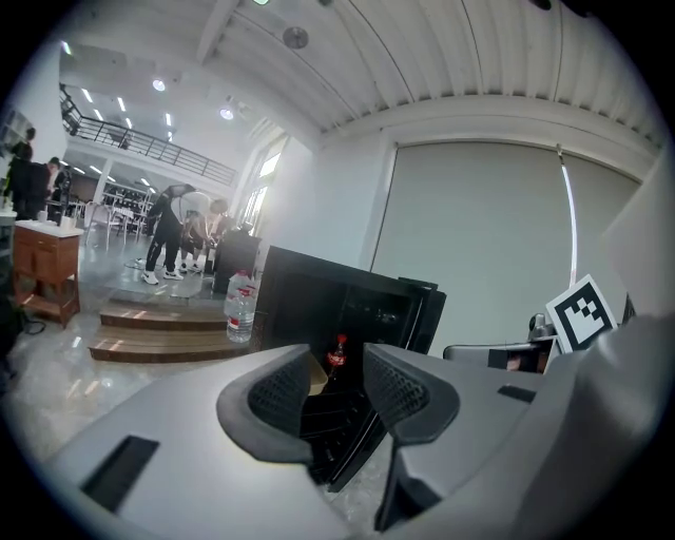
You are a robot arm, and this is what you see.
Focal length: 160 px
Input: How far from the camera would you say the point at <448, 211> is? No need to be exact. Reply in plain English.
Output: Along the camera's viewing axis, the point at <448, 211> is 1.3 m out.
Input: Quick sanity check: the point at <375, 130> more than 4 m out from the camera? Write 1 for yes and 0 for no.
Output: 0
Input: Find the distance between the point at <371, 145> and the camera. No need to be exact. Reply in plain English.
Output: The point at <371, 145> sits 1.7 m from the camera.
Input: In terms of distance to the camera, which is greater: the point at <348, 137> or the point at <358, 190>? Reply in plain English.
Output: Measured from the camera, the farther of the point at <348, 137> and the point at <358, 190> is the point at <348, 137>.
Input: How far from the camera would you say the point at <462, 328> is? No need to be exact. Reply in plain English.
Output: From the viewpoint of this photo, the point at <462, 328> is 1.1 m away.
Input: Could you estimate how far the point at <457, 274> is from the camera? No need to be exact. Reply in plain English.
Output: From the lens, the point at <457, 274> is about 1.2 m away.
